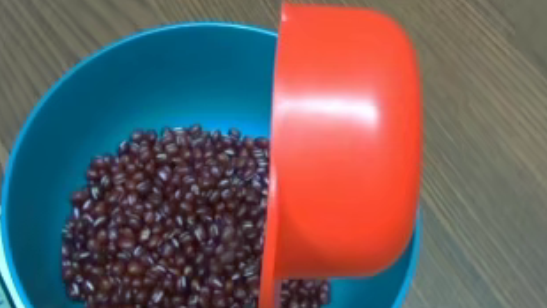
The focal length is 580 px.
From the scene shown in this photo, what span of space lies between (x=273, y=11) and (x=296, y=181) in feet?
1.074

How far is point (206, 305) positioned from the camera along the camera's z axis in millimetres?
256

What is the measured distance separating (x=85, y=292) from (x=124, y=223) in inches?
1.38

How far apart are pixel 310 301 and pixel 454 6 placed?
0.941 feet

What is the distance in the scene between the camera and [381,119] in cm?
10.7

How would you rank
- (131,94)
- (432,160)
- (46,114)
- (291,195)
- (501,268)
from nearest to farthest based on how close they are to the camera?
1. (291,195)
2. (46,114)
3. (131,94)
4. (501,268)
5. (432,160)

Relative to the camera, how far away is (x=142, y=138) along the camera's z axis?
0.972ft

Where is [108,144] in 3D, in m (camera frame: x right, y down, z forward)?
(-0.082, -0.005, 0.287)

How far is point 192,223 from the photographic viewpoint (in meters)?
0.273

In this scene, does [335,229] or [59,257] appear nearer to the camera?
[335,229]

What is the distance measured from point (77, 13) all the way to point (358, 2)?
0.204 m

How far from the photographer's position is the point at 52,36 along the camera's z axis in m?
0.372

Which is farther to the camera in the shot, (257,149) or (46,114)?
(257,149)

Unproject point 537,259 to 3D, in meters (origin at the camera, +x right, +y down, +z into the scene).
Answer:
(0.167, 0.067, 0.362)

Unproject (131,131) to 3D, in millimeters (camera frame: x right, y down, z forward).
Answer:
(-73, -12, 297)

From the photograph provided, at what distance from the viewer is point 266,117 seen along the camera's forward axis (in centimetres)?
30.5

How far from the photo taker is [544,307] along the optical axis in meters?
0.348

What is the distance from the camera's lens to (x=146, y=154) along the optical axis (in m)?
0.289

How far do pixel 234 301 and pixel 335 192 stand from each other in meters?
0.167

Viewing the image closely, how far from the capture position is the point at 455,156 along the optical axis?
386 millimetres

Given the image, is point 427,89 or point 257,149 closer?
point 257,149

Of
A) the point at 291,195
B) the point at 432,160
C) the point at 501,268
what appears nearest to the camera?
the point at 291,195
